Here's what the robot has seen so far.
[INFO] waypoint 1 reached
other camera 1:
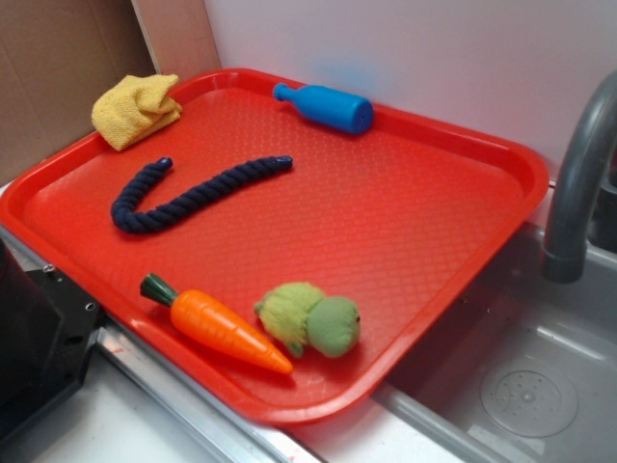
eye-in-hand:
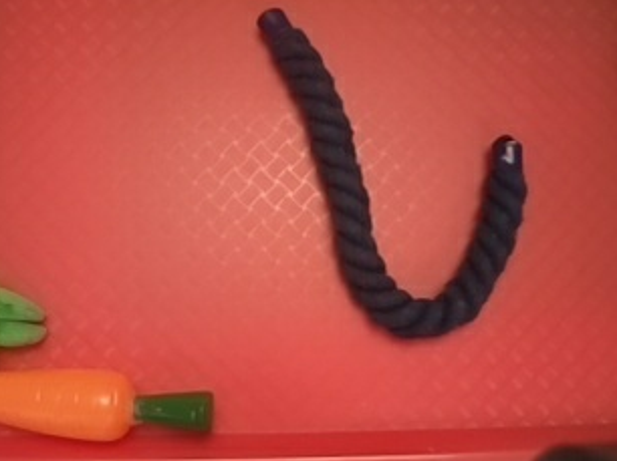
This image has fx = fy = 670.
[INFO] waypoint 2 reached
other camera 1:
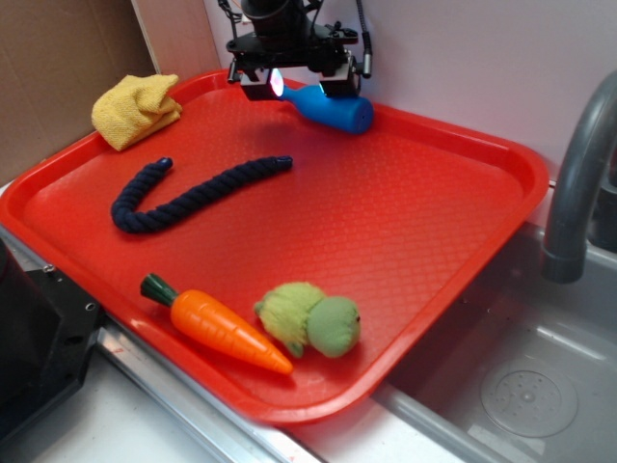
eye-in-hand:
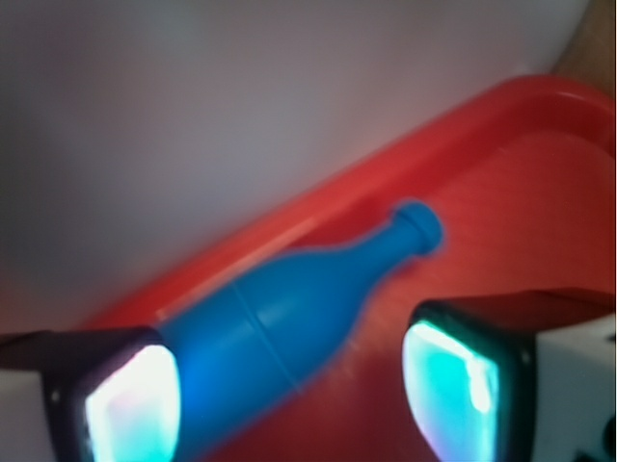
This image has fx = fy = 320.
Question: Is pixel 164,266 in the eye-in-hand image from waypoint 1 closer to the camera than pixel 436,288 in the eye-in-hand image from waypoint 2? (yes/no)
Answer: No.

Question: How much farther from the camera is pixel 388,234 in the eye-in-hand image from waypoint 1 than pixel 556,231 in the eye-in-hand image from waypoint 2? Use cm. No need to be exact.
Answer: 18 centimetres.

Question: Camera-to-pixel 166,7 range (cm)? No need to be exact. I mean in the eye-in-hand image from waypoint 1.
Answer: About 30 centimetres.

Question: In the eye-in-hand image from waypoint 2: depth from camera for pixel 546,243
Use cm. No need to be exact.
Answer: About 11 centimetres.

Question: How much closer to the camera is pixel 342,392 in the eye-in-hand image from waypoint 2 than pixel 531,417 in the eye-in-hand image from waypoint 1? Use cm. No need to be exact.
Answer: 20 centimetres.

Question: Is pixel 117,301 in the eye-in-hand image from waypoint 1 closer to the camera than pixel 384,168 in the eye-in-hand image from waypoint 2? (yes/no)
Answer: No.

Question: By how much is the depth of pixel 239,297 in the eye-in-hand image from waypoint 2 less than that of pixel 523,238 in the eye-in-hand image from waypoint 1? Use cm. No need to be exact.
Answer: 22 centimetres.

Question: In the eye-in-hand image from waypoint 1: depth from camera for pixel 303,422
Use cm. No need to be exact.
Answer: About 28 centimetres.

